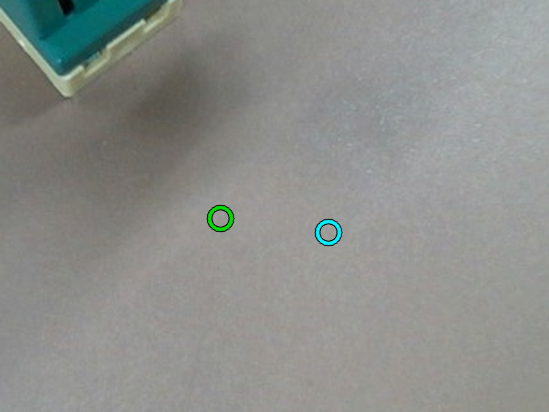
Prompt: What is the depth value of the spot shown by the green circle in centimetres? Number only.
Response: 20.1

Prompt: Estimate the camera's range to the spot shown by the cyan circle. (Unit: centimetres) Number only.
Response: 20.8

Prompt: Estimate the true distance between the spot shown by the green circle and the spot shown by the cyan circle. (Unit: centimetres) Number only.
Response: 3.2

